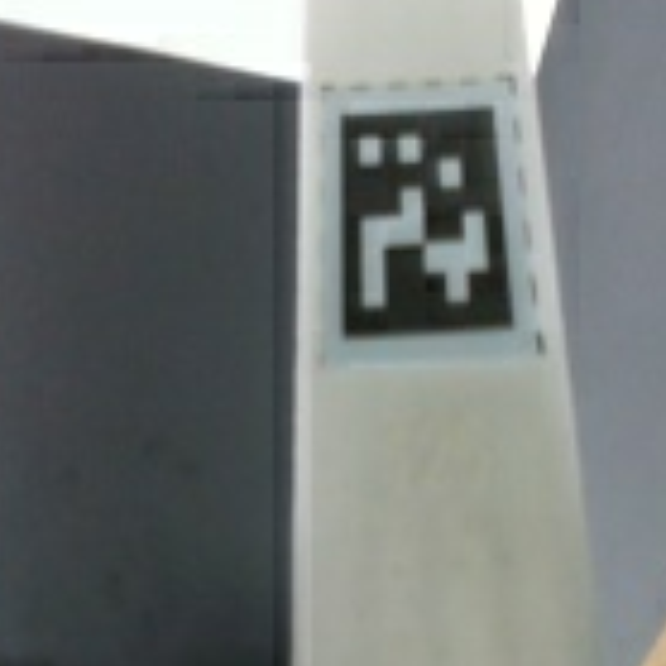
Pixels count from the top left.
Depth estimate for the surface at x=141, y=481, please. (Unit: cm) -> Close to 31.5 cm.
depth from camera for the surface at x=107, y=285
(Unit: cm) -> Roughly 26.0 cm from the viewpoint.
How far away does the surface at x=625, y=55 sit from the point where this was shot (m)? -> Close to 0.220 m.
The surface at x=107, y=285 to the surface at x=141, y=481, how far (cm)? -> Best guess: 7.0 cm.
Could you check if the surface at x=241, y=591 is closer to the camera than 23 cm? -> no
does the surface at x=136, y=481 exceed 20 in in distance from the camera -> no
